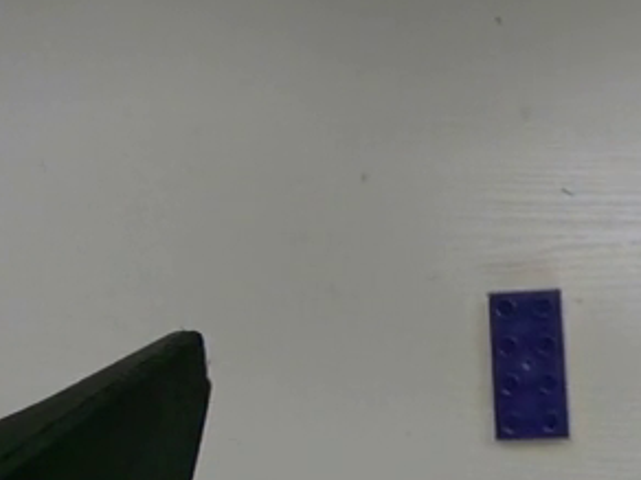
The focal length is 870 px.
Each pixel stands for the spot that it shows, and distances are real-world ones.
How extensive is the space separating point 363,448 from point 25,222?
8.37 inches

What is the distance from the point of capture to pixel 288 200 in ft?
1.413

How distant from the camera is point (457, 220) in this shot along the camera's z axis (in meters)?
0.402

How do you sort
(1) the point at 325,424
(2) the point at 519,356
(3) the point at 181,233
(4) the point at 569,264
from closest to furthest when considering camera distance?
1. (2) the point at 519,356
2. (4) the point at 569,264
3. (1) the point at 325,424
4. (3) the point at 181,233

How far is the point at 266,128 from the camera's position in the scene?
1.442ft

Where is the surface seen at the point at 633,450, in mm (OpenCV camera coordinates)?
(136, 93, 363)

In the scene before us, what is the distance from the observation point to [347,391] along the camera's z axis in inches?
16.09

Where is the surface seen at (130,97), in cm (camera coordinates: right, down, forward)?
(-9.5, -7.3, 46.6)

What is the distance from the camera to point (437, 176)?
40.8cm

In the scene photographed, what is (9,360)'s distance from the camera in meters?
0.469

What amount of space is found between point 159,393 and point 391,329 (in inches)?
11.01

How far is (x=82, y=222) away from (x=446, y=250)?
7.45 inches

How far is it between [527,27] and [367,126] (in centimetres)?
9.0

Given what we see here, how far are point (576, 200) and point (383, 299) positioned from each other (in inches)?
3.97

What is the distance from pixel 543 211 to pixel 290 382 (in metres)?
0.143

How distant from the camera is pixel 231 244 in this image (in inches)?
17.23

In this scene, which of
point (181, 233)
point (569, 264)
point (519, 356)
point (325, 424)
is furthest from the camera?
point (181, 233)

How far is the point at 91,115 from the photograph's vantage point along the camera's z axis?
1.551 ft

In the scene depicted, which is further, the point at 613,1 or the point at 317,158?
the point at 317,158

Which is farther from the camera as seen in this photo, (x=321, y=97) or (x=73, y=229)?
(x=73, y=229)

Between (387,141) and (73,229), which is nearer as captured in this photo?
(387,141)

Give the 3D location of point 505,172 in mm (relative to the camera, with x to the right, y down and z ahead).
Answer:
(86, -32, 397)

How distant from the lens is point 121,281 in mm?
454
